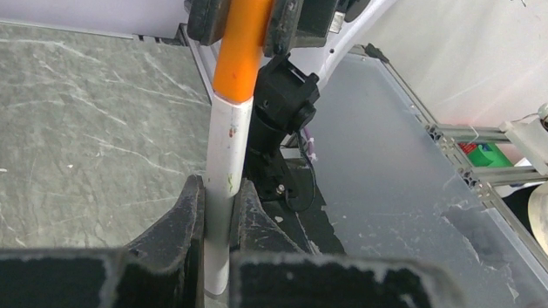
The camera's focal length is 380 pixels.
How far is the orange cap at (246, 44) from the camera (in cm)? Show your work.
Physical size ≈ 1.0 cm
Opposite edges: (222, 39), (261, 47)
Size in the image = sqrt((261 - 222)^2 + (47 - 39)^2) = 40 px
Distance = focal length * physical size / size in the image = 380 * 1.0 / 40 = 9.5 cm
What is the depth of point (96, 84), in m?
0.532
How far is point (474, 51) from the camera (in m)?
1.554
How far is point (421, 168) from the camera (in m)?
0.714
